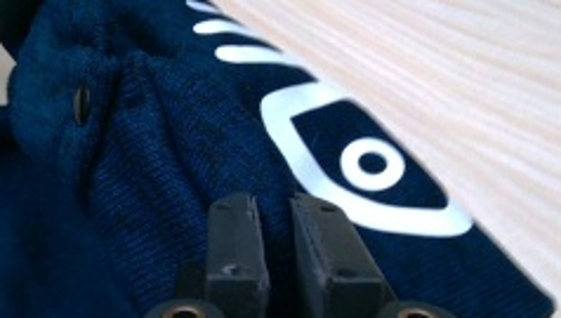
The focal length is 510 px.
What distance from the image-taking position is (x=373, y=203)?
0.484ft

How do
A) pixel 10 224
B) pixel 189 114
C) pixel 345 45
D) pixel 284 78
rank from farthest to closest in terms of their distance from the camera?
pixel 345 45, pixel 10 224, pixel 284 78, pixel 189 114

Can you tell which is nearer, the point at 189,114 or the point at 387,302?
the point at 387,302

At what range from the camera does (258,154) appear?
0.407ft

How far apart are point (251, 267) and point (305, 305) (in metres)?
0.01

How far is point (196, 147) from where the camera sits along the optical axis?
124mm

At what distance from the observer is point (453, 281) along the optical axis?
0.13 m

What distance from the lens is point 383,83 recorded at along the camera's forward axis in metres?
0.26

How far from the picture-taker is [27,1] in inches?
6.41

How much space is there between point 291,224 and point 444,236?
54mm

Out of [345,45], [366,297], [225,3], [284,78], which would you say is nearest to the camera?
[366,297]

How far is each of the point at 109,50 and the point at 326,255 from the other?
0.10 metres

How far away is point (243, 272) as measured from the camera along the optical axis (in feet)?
0.24

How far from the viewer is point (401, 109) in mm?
244

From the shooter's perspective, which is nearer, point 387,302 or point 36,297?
point 387,302

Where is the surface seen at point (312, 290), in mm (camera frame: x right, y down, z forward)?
(5, 21, 80)

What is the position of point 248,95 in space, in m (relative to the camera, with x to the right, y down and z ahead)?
(-0.010, -0.019, 0.158)

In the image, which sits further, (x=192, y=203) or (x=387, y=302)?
(x=192, y=203)

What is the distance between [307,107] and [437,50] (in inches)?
5.06

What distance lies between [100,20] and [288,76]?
0.202 feet

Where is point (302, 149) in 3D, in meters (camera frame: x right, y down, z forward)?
(0.006, -0.003, 0.154)

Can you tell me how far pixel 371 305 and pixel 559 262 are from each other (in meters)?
0.15

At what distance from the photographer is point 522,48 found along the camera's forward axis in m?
0.27
